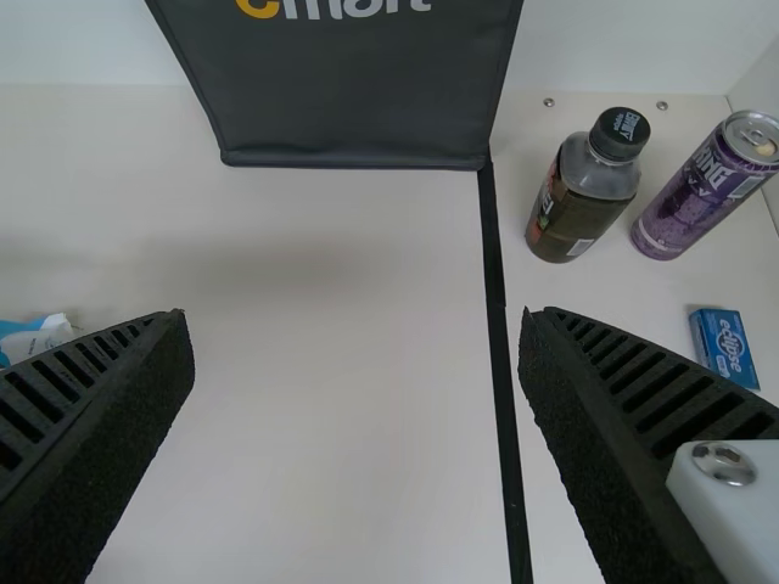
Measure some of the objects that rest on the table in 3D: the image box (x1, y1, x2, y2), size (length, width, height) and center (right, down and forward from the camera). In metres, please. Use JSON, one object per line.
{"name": "brown plastic bottle", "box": [526, 107, 650, 263], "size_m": [0.067, 0.050, 0.167], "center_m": [0.167, -0.080, 0.424]}

